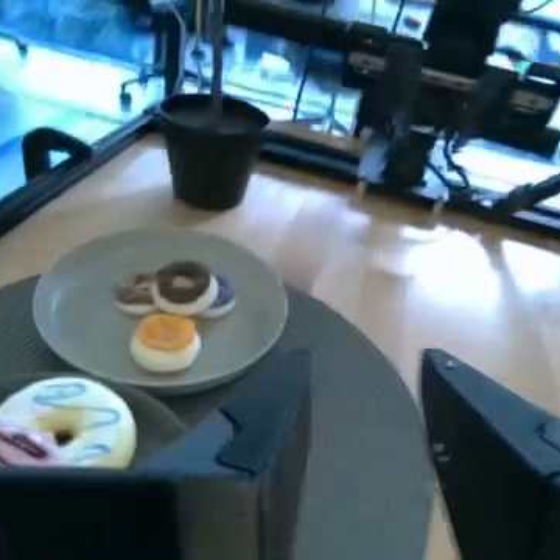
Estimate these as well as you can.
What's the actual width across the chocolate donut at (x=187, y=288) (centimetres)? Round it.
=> 5 centimetres
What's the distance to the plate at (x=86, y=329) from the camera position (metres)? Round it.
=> 0.38 metres
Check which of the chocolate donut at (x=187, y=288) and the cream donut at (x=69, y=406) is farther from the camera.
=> The chocolate donut
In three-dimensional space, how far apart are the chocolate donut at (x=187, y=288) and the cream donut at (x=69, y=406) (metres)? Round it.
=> 0.13 metres
